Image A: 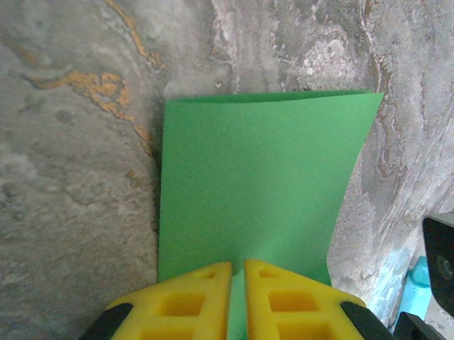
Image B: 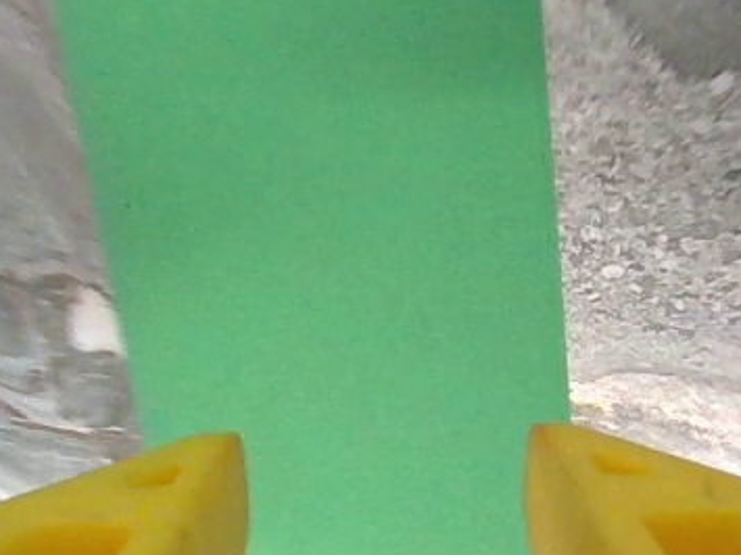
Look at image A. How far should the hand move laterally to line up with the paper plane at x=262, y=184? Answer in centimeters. 0.9 to the right
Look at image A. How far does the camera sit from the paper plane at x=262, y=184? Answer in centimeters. 8.6
